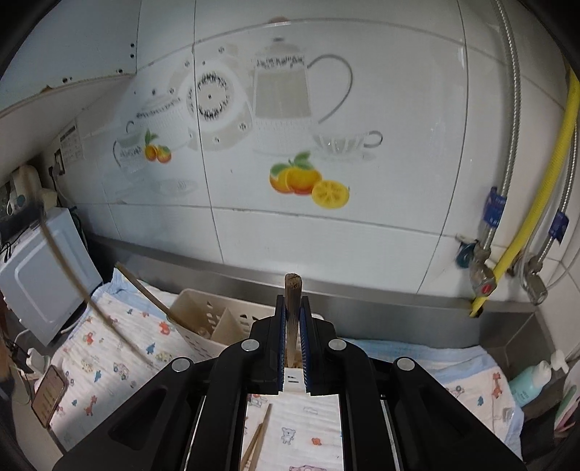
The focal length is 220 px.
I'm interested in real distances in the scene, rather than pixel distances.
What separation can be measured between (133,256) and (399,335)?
23.02 inches

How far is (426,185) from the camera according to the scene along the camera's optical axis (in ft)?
0.722

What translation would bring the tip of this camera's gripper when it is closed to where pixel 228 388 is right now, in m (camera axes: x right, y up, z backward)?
(-0.020, -0.006, 0.074)

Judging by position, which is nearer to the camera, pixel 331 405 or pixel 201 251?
pixel 331 405

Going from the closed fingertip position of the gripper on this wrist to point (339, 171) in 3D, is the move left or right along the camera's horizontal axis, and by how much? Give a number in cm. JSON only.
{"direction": "right", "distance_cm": 5.7}

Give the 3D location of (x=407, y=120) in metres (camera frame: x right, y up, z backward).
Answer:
(0.127, 0.136, -0.187)

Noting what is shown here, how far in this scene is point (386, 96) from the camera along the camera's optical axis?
0.179 meters

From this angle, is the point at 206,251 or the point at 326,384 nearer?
the point at 326,384

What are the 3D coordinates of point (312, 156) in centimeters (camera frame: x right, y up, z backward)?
(2.7, 10.4, -24.3)

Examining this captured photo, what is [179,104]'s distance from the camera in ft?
0.775

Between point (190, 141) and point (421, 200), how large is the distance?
315 millimetres

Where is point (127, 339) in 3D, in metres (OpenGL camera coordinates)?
(-0.347, -0.198, -0.352)

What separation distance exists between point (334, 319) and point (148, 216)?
400 mm

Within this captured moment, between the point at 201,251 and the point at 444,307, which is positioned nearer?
the point at 444,307

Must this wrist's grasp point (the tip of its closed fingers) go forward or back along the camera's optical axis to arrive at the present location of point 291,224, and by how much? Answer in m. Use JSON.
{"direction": "forward", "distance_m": 0.175}

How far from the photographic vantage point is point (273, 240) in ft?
1.074

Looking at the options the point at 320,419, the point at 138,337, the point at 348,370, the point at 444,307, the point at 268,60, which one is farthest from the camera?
the point at 138,337

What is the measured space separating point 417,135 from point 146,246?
1.779 ft

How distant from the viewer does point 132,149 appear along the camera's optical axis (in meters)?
0.296

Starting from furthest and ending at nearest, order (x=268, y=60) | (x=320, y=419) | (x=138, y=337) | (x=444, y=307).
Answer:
(x=138, y=337) → (x=444, y=307) → (x=320, y=419) → (x=268, y=60)

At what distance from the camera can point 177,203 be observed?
1.109ft

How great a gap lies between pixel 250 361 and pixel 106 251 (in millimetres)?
654

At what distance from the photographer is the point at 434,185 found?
0.709ft

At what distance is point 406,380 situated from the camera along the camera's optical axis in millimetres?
55

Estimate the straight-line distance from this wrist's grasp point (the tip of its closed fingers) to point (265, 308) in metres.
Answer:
0.150

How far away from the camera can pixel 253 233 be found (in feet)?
1.081

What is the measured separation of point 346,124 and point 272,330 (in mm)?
218
